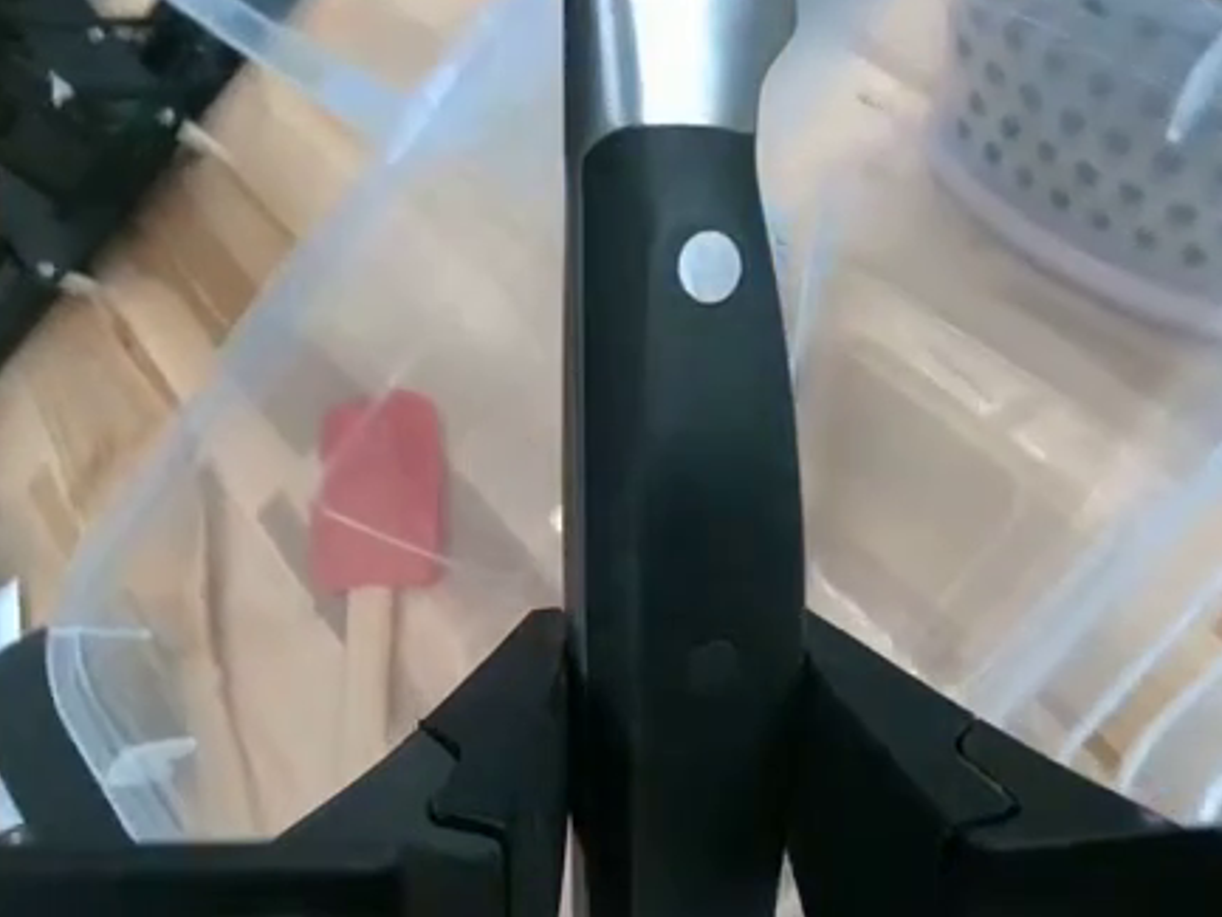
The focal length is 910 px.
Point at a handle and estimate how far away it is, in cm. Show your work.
Position in the image: (681, 441)
Edges: (567, 561), (801, 556)
Apparent size = √((801 - 567)² + (561 - 556)²) = 234 px
Real size ≈ 2.1 cm
Depth = focal length · real size / apparent size = 910 · 2.1 / 234 = 8.2 cm
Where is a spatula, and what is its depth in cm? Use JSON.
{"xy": [376, 523], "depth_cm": 38.4}
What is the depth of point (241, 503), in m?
0.420
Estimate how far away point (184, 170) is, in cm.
50.1
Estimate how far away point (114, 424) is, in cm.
47.3
